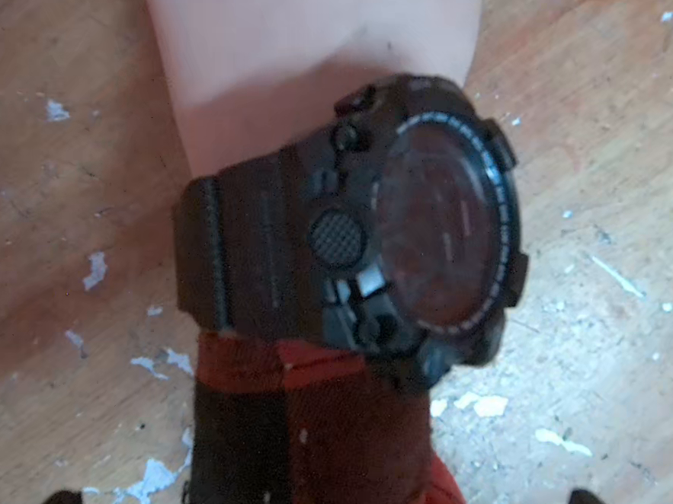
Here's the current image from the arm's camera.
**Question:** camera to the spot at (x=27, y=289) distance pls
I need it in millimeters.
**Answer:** Somewhere near 147 millimeters.

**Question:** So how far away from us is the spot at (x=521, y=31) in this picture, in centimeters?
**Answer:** Estimated at 15.2 centimeters.

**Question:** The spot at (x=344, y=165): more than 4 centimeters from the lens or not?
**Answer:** yes

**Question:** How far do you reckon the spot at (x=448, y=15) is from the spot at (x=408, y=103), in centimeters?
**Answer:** roughly 4.3 centimeters

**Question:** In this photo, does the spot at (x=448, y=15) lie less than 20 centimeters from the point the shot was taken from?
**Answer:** yes

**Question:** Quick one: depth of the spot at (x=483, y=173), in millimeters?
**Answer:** Roughly 99 millimeters.

